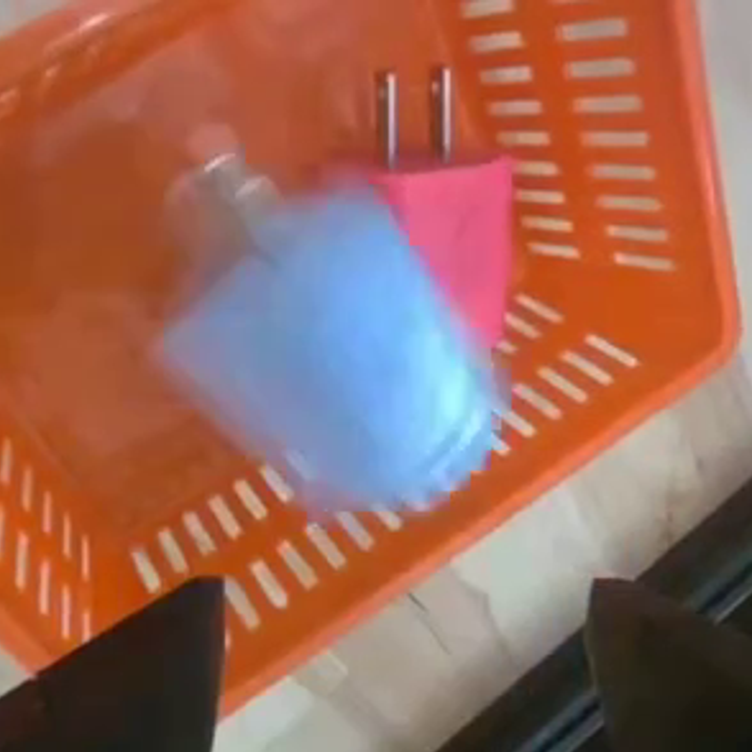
**Question:** Which way across the photo must the pink-red block at (469, 218) be dragged so that it reaches the orange basket at (149, 553)? Select right or left.
[A] left [B] right
**Answer:** [A] left

**Question:** Is the blurred pale blue-grey block at (328, 346) located up or down from the orange basket at (149, 553), as seen in the picture?
[A] down [B] up
**Answer:** [B] up

**Question:** Given that the orange basket at (149, 553) won't move, must the blurred pale blue-grey block at (328, 346) go left or right to reach it?
[A] right [B] left
**Answer:** [B] left

**Question:** Is the blurred pale blue-grey block at (328, 346) too wide for a parallel gripper with a 6.3 inches stroke?
[A] Yes [B] No
**Answer:** [B] No

**Question:** If the robot picked up the orange basket at (149, 553), which way would it have to carry it in the image to reach the pink-red block at (469, 218), down or up?
[A] down [B] up
**Answer:** [B] up

